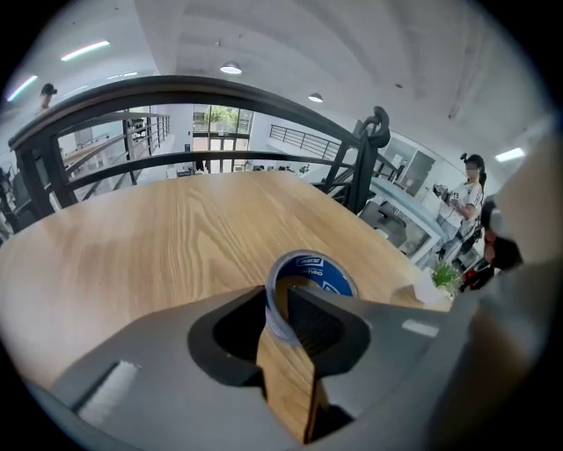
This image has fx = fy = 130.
Depth reading at point (197, 261)? Roughly is fine. Answer: 0.16 m
point (215, 263) further from lens than point (374, 133)
Answer yes or no. Answer: no
Depth-wise, point (219, 269) or point (353, 228): which comes first? Answer: point (219, 269)
how much farther is point (281, 218) compared to point (165, 242)
Roughly is fine. Answer: 0.10 m
What is the direct line distance between point (374, 133) and point (165, 242)? Roughly is fine. Answer: 0.77 m
Distance, point (197, 261) to point (353, 228)? Roughly is fine. Answer: 0.32 m
how far between point (219, 269) and point (281, 218)
Roughly is fine. Answer: 0.15 m
